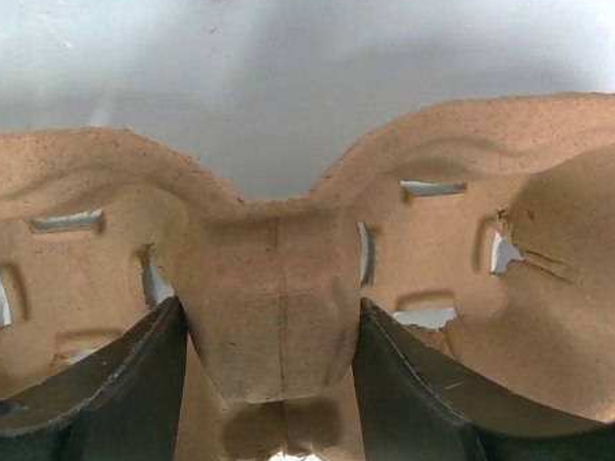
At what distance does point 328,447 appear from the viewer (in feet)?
0.403

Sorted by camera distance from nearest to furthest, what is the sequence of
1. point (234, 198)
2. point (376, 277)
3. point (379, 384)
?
point (379, 384) < point (234, 198) < point (376, 277)

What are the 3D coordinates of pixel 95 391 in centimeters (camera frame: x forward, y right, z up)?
(8.1, -3.3, -2.5)

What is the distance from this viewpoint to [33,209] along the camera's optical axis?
103 millimetres

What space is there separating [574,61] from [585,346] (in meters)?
0.081

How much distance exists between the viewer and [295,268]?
11.1cm

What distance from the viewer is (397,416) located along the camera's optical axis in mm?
71

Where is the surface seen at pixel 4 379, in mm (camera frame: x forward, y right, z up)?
(149, -89, -44)

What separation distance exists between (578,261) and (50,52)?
0.146 m

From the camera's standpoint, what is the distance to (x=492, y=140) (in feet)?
0.375

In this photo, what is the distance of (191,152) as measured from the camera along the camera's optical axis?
0.146 m

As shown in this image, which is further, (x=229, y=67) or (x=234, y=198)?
(x=229, y=67)

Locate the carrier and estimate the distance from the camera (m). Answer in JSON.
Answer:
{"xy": [267, 286], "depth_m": 0.110}

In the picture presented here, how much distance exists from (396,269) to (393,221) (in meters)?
0.016

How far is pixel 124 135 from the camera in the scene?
3.90 inches

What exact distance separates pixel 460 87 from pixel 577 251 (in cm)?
5.5

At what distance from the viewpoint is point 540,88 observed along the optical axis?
16.1 cm

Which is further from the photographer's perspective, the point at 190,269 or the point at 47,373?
the point at 47,373
